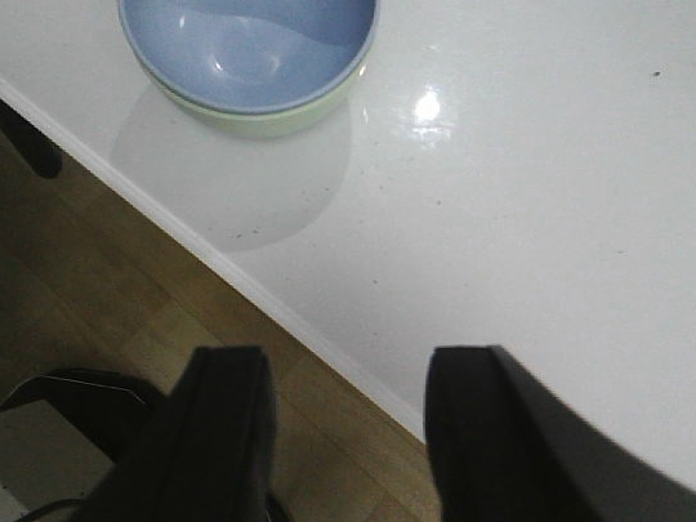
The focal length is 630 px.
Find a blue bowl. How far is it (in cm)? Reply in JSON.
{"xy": [245, 19], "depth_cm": 39.0}
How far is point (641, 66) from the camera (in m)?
0.406
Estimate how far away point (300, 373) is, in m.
1.097
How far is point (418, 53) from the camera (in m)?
0.408
